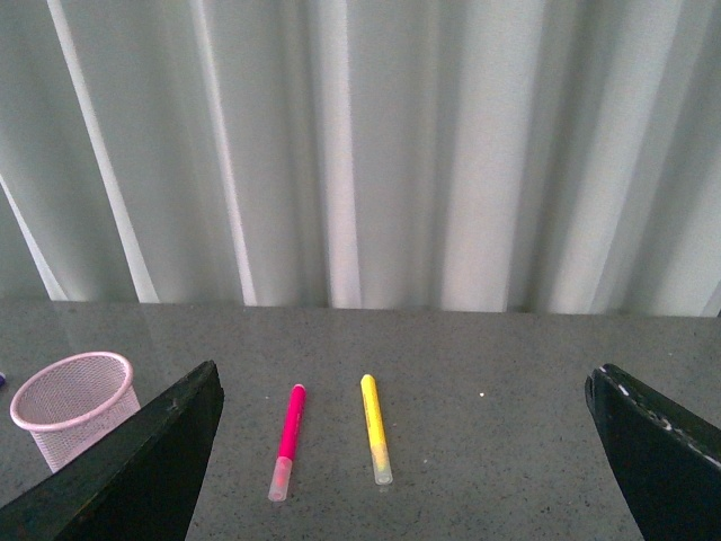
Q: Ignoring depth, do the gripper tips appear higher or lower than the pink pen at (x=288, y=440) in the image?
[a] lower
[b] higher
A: b
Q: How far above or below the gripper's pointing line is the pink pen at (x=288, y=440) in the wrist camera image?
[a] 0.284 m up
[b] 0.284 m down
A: b
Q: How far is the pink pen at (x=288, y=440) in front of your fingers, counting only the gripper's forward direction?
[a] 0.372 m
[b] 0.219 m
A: b
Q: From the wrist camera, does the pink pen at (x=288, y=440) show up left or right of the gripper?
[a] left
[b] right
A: a
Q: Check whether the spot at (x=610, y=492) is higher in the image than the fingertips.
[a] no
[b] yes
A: a
